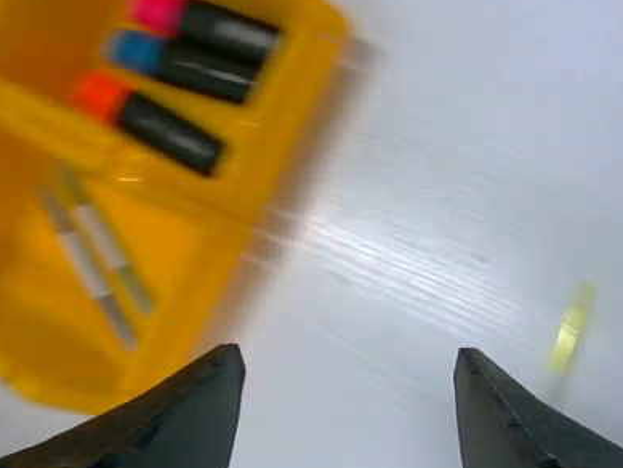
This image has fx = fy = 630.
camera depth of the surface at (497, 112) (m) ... 0.33
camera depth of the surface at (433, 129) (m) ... 0.34
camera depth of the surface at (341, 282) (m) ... 0.34
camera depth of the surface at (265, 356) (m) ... 0.35
